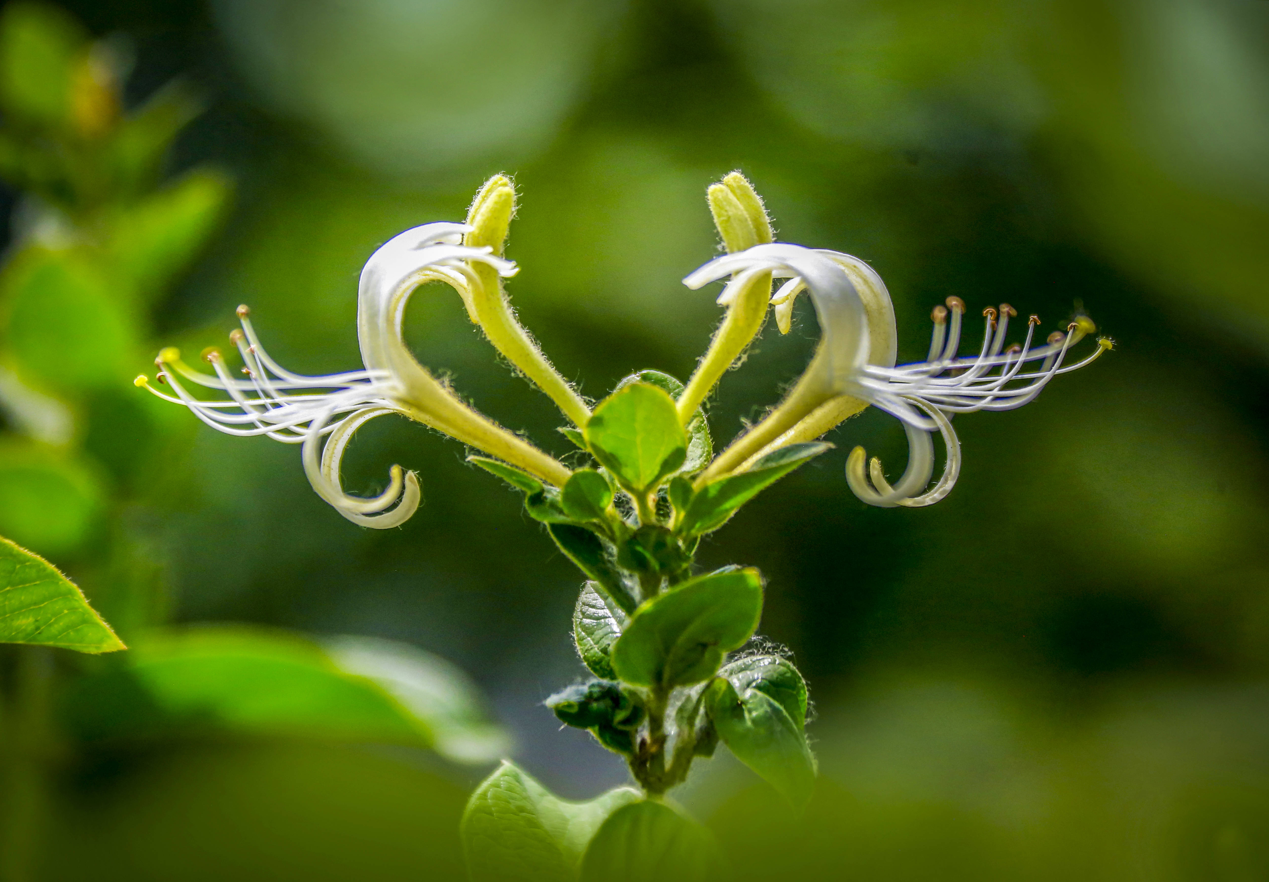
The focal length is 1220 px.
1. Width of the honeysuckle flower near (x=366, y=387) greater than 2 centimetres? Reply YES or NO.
YES
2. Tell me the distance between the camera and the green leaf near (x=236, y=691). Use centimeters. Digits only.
14.8
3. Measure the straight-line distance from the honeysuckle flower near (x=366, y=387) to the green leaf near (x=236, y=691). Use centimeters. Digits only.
4.9
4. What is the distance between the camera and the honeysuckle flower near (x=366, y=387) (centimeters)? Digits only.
12.1
